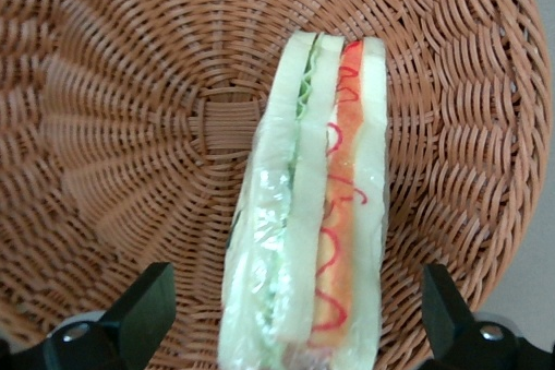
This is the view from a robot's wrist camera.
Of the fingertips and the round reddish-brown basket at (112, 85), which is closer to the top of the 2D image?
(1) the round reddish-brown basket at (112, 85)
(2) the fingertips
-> 1
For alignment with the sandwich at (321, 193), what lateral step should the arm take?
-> 0.8 cm right
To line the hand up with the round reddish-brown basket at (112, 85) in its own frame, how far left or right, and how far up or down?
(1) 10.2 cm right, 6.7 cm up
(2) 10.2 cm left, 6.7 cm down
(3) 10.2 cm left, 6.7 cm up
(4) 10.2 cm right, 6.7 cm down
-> 3
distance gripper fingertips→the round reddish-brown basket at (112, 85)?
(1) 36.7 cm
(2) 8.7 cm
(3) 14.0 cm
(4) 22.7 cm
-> 3
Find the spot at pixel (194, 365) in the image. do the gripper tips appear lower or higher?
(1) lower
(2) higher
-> 2
